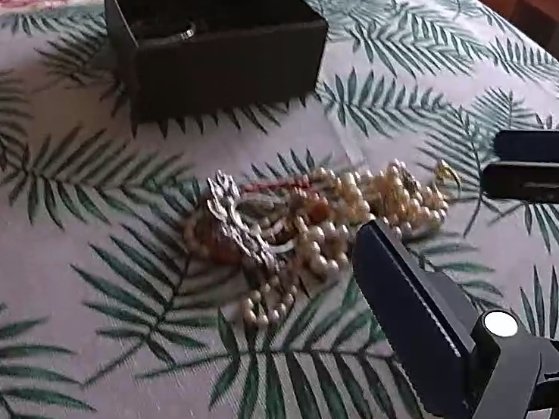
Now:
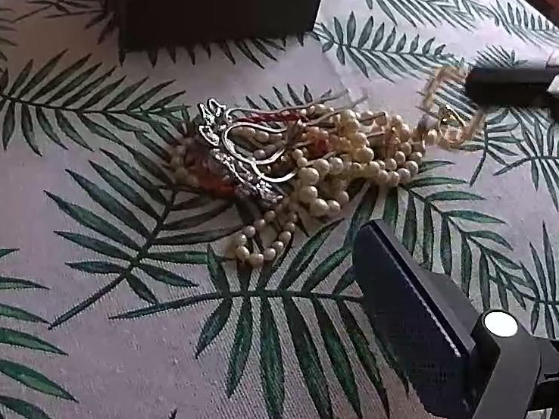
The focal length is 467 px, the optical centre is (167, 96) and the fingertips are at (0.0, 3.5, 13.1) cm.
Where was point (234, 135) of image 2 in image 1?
[241, 205]
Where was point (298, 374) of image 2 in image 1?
out of view
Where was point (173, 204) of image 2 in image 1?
[187, 273]
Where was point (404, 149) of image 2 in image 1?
[400, 210]
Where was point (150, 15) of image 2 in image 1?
[159, 88]
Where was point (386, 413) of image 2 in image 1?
out of view
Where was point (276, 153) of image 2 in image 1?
[279, 221]
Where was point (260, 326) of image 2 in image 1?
[266, 380]
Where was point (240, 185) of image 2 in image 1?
[246, 255]
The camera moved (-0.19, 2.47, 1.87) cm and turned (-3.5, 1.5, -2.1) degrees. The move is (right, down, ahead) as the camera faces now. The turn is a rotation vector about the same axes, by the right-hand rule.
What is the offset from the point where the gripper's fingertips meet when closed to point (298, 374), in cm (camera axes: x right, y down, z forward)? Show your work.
In image 1: out of view, so can't triangulate
Estimated depth: about 13.6 cm
Right of the camera: about 4.5 cm
Down from the camera: about 9.6 cm
From the fingertips = (right, down, depth) - fingertips = (4.5, 9.6, 13.6) - (0.0, 3.5, 13.1) = (4.5, 6.1, 0.5) cm
Would closing now pinch that exact spot? no
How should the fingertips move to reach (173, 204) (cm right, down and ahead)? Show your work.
In image 1: (187, 273)
Lens distortion: too large to triangulate
Estimated depth: about 19.1 cm
Right of the camera = (x - centre x) * depth / focal length = (173 - 167) * 19.1 / 467 = 0.2 cm
Down from the camera = (y - centre y) * depth / focal length = (204 - 96) * 19.1 / 467 = 4.4 cm
From the fingertips = (right, down, depth) - fingertips = (0.2, 4.4, 19.1) - (0.0, 3.5, 13.1) = (0.2, 0.9, 6.0) cm
Would closing now pinch that exact spot? no
